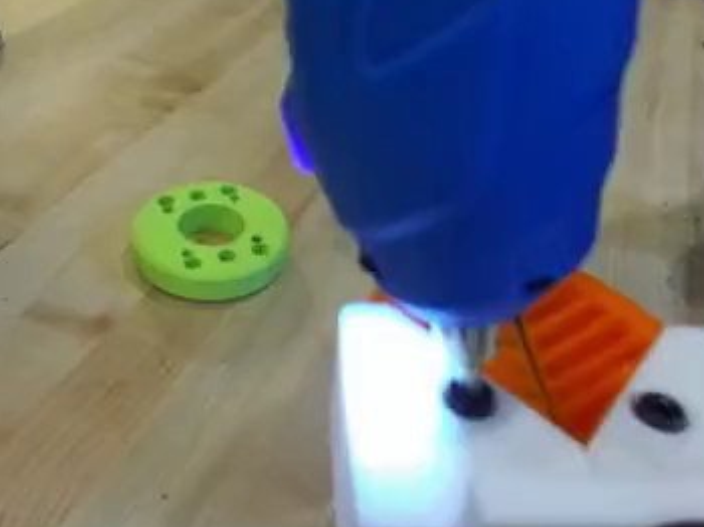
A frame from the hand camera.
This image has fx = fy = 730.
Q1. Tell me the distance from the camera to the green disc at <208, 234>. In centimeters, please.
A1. 43.1 centimetres

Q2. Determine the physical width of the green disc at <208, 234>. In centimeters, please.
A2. 8.5 centimetres

